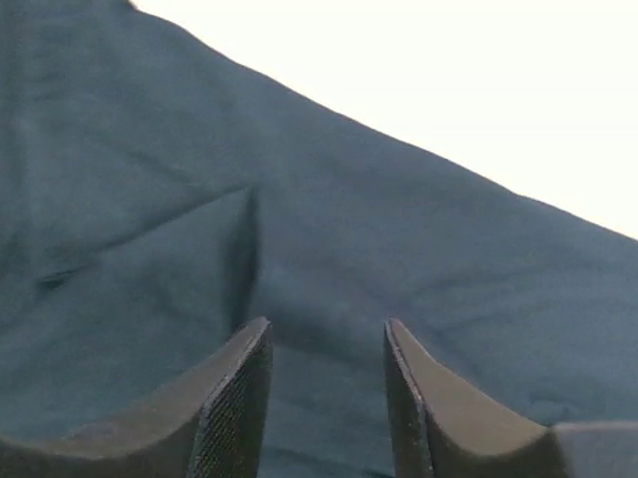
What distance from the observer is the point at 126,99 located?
0.23 meters

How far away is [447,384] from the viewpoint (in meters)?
0.09

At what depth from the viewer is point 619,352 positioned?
12.28 inches

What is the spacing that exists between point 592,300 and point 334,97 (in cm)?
19.2

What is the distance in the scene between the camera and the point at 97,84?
0.728 feet

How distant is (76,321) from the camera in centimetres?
21.9

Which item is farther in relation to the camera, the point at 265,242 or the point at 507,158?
the point at 507,158

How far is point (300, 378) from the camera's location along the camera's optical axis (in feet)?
0.80

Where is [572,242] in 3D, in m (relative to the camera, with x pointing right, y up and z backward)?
(0.146, -0.002, -0.298)

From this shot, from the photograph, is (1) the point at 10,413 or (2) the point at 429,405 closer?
(2) the point at 429,405

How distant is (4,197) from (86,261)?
0.04 meters

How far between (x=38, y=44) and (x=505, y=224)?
0.759 feet

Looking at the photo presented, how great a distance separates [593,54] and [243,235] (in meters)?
0.23

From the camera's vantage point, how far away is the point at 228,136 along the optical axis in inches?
9.37

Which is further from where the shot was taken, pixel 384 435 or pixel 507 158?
pixel 507 158

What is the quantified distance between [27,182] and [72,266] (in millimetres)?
37

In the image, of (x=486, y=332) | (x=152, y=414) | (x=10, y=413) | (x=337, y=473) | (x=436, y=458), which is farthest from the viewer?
(x=486, y=332)

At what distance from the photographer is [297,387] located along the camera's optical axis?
243 millimetres

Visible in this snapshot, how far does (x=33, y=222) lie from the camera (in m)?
0.21

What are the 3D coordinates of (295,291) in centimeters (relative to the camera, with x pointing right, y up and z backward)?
(-1.1, -2.5, -24.9)

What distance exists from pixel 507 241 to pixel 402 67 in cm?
10.7

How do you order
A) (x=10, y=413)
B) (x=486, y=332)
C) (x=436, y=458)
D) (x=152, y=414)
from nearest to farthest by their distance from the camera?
(x=436, y=458) → (x=152, y=414) → (x=10, y=413) → (x=486, y=332)

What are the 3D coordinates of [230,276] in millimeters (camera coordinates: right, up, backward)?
(-39, -17, -239)
